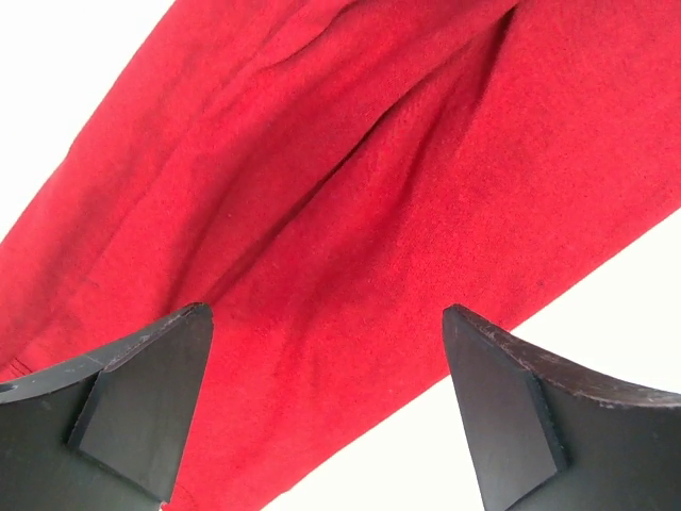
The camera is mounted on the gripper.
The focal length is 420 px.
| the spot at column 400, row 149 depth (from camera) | 16.6 cm |
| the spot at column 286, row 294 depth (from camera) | 19.0 cm |
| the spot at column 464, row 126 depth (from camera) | 16.3 cm |
